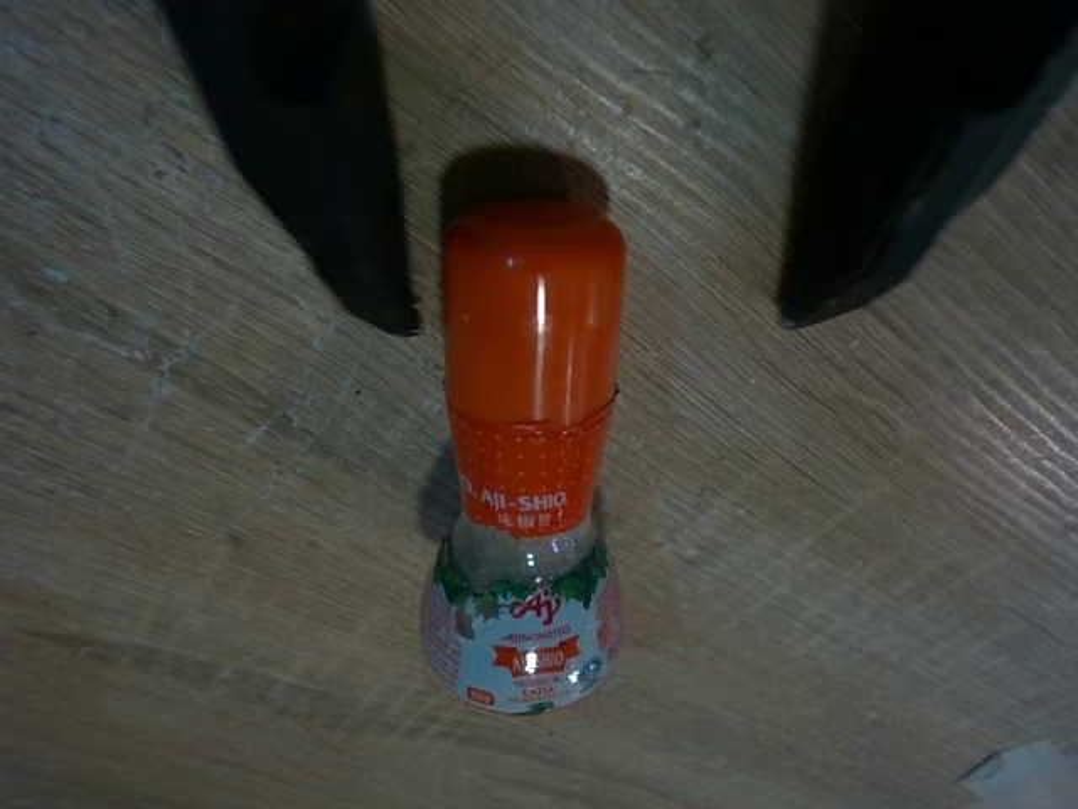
Query: Is the cap at (536, 265) less broad than 0.047 m?
[A] No
[B] Yes
Result: B
Query: which way does the bottle move in the image to get to the cap at (536, 265), up or down?
[A] down
[B] up
Result: B
Query: To be placed on the cap at (536, 265), does the label have to go down or up in the frame?
[A] down
[B] up
Result: B
